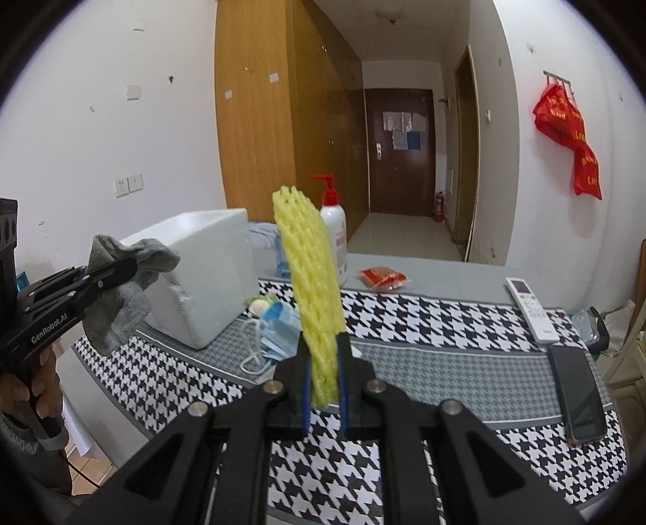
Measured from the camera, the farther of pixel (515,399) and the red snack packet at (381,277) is the red snack packet at (381,277).
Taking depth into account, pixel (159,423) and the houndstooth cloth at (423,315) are 39.5 cm apart.
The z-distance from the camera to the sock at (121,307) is 14.8 cm.
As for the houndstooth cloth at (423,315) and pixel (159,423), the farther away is the houndstooth cloth at (423,315).
